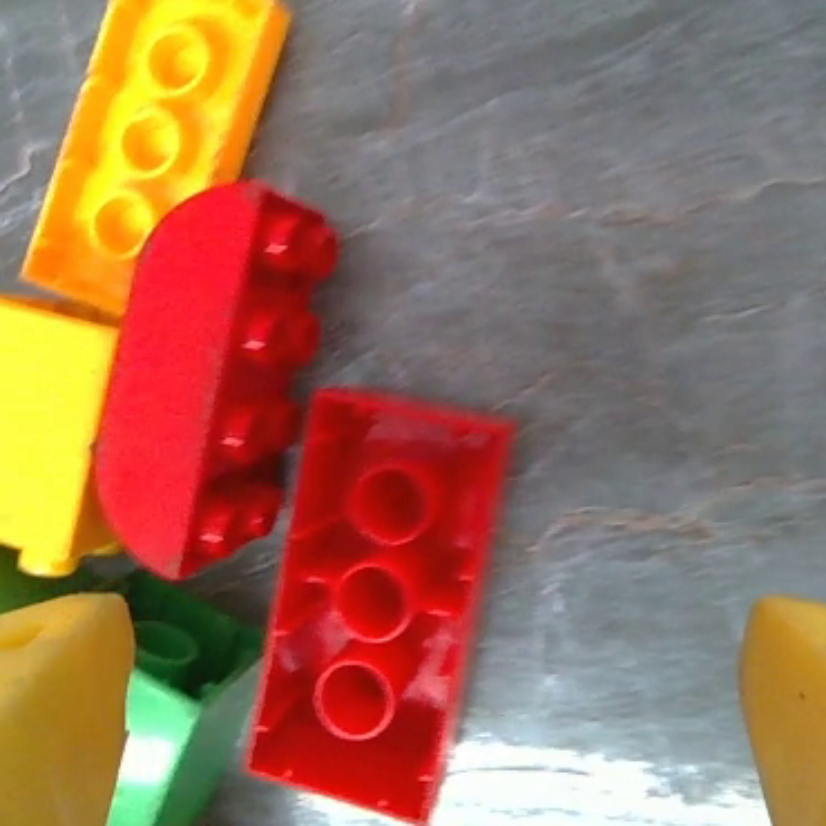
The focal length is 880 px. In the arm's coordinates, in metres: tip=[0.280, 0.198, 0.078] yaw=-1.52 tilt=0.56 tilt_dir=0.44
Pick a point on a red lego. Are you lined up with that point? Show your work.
Red lego: at (400, 478)
Going straight down, the gripper lands at: (522, 526)
Gap right in the picture ≈ -0.018 m
Gap up in the picture ≈ 0.010 m
Picture right, in the arm's axes = (cos(yaw), sin(yaw)) = (cos(-1.52), sin(-1.52)) = (0.051, -0.999)
Picture up, in the arm's axes = (-sin(yaw), cos(yaw)) = (0.999, 0.051)
Move = gap right × picture right + gap up × picture up = -0.018 × (0.051, -0.999) + 0.010 × (0.999, 0.051) = (0.009, 0.018) m
Goal = tip + move = (0.280, 0.198) + (0.009, 0.018) = (0.289, 0.216) m
Distance to move = √(0.009² + 0.018²) = 0.02012 m
Lined up (within 0.02 m)? 0.02012 ≥ 0.02, so no
